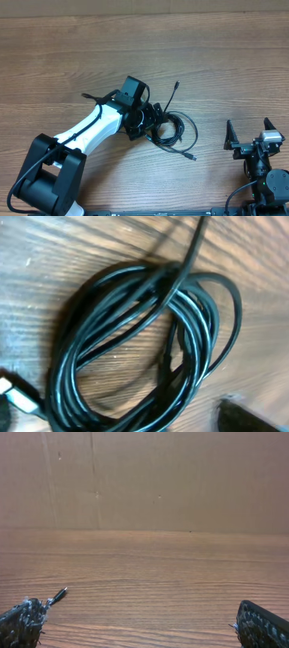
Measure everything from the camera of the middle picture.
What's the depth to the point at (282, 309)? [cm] 27.1 centimeters.
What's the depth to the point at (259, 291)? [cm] 21.8 centimeters.
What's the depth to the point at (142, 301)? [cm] 11.6 centimeters.
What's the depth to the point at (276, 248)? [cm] 19.8 centimeters.
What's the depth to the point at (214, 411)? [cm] 31.3 centimeters.
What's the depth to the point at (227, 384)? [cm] 29.0 centimeters.
